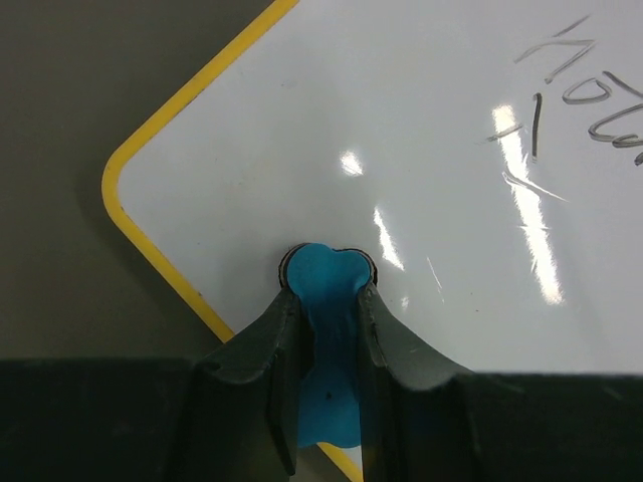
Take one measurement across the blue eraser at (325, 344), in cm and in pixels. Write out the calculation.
Actual size ≈ 6.4 cm
Edges: (324, 440), (328, 247)
Apparent size = sqrt((328 - 324)^2 + (440 - 247)^2) = 193 px
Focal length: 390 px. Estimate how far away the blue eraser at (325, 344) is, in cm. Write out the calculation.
Distance = focal length * actual size / apparent size = 390 * 6.4 / 193 = 12.9 cm
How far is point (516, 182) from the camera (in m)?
0.149
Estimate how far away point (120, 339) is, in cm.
15.6
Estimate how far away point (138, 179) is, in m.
0.149
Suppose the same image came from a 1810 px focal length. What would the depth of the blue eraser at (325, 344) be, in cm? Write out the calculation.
Distance = focal length * actual size / apparent size = 1810 * 6.4 / 193 = 60.0 cm
